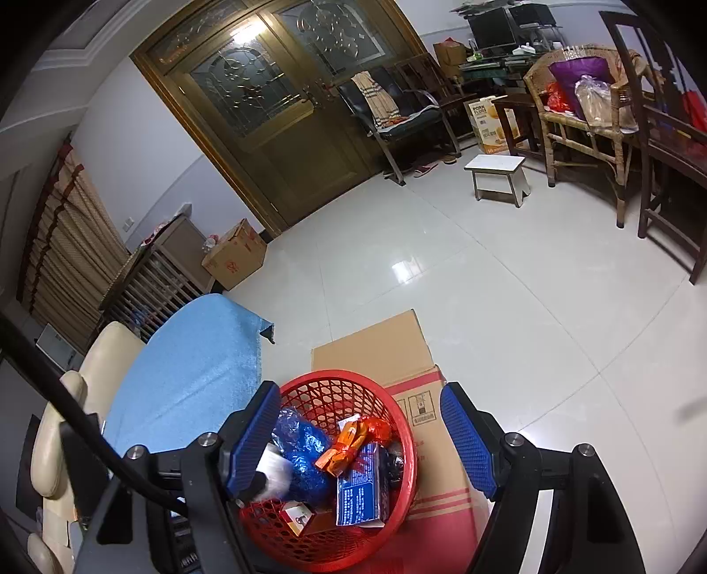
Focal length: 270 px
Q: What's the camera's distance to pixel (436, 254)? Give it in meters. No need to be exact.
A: approx. 1.25 meters
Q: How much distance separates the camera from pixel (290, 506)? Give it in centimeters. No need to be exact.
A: approx. 29 centimeters
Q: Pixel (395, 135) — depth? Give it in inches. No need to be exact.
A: approx. 63 inches
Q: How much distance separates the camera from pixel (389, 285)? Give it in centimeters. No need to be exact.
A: approx. 128 centimeters
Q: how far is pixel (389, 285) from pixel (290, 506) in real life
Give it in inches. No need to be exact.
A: approx. 43 inches
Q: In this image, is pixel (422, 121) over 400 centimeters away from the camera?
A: no
